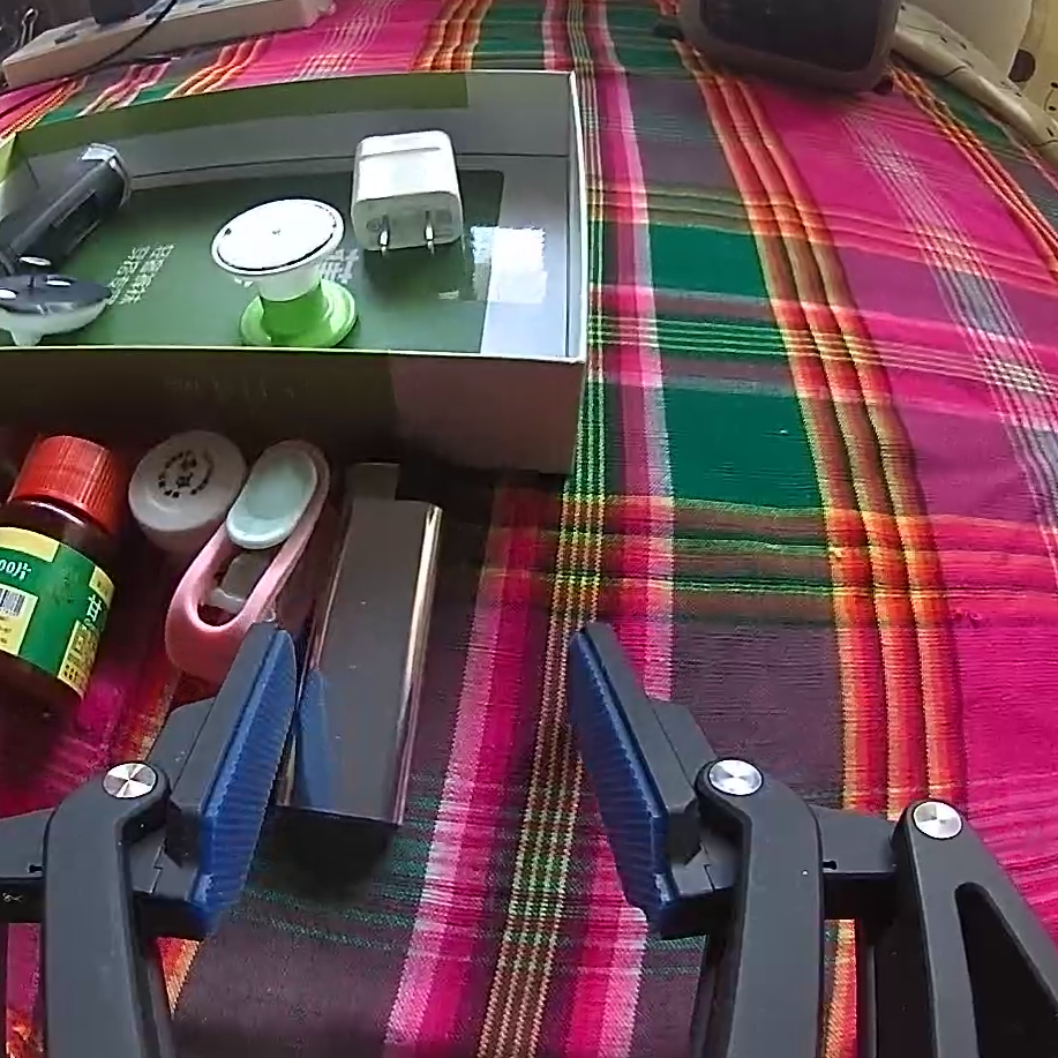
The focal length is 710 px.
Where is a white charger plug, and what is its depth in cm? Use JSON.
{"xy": [405, 182], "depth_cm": 20.3}
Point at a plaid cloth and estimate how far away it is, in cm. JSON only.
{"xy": [912, 500], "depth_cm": 14.4}
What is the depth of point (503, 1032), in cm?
9.0
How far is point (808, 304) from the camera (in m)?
0.19
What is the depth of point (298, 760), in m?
0.12
